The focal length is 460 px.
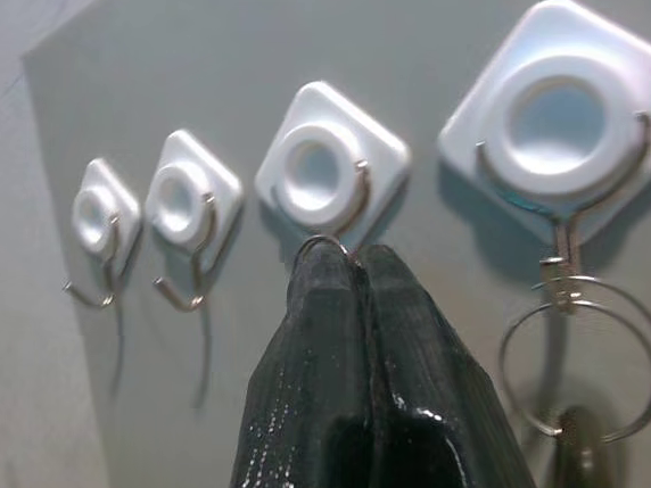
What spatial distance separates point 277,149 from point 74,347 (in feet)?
0.589

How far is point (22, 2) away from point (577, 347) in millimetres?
283

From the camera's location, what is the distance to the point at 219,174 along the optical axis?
15.8 cm

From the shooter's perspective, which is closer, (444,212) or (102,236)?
(444,212)

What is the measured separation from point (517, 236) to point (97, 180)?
17.5 cm

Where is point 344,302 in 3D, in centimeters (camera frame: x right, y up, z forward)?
(0.3, -0.9, 7.2)

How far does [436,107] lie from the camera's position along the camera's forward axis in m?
0.110

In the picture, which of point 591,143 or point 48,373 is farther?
point 48,373

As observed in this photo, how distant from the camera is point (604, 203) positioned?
0.092m

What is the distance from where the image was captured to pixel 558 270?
0.103 meters

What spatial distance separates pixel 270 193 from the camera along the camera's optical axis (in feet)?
0.481

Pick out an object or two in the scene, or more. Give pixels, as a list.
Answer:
- thin steel key ring (342, 248)

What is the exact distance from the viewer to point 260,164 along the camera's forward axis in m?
0.147

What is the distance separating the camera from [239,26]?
14.2 centimetres

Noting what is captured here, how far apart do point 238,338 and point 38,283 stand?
16.4cm

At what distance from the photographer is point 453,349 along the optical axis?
6.5cm

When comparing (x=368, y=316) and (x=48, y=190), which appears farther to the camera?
(x=48, y=190)

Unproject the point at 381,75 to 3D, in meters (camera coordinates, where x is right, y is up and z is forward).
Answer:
(0.014, 0.043, 0.117)
